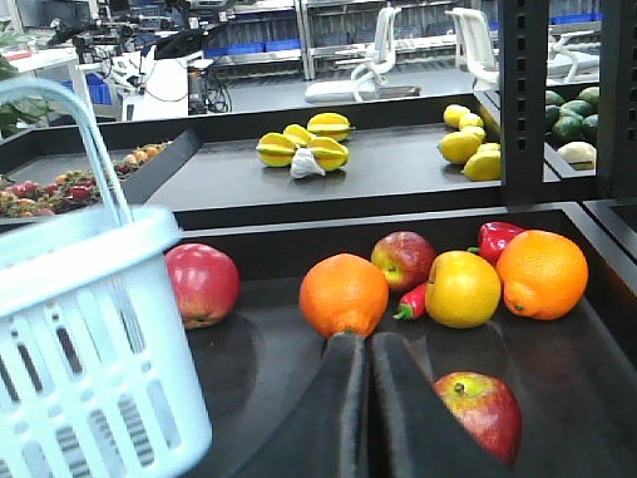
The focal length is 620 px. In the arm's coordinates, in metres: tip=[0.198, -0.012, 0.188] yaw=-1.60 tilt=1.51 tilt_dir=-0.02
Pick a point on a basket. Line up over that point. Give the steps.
Basket: pixel (88, 413)
Spot straight below the gripper: below the picture
Error right in the picture ≈ -0.158 m
Error up in the picture ≈ 0.169 m
Picture right, in the arm's axes = (cos(yaw), sin(yaw)) = (cos(-1.60), sin(-1.60)) = (-0.029, -1.000)
Picture up, in the arm's axes = (-sin(yaw), cos(yaw)) = (1.000, -0.029)
Move = error right × picture right + error up × picture up = -0.158 × (-0.029, -1.000) + 0.169 × (1.000, -0.029) = (0.174, 0.153) m
New position = tip + move = (0.198, -0.012) + (0.174, 0.153) = (0.372, 0.141) m
Distance to move = √(0.174² + 0.153²) = 0.232 m
Lined up to begin with (within 0.02 m)? 0.232 ≥ 0.02, so no
